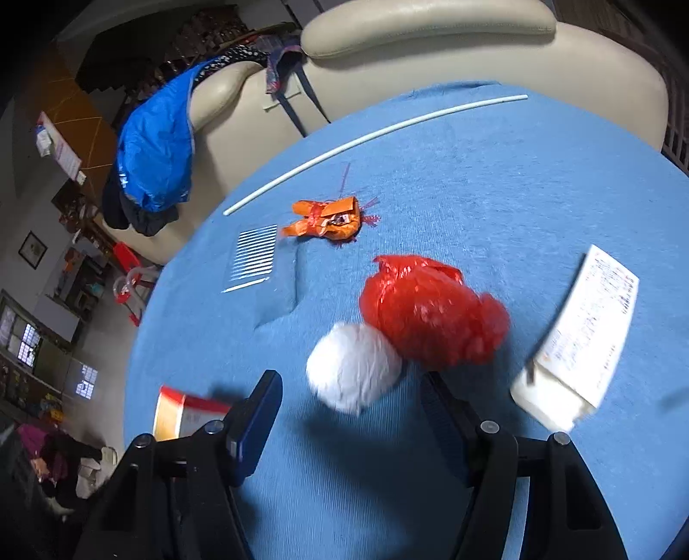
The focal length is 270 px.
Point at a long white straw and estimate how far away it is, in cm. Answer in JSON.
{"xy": [371, 135], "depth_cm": 33.1}
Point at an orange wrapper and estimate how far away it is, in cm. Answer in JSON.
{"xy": [327, 218], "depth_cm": 22.2}
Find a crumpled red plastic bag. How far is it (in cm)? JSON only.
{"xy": [426, 310], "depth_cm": 11.7}
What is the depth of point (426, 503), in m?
0.105
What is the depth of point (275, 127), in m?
0.533
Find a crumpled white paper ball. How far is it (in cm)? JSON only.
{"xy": [353, 366], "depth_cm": 11.6}
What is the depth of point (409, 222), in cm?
21.3
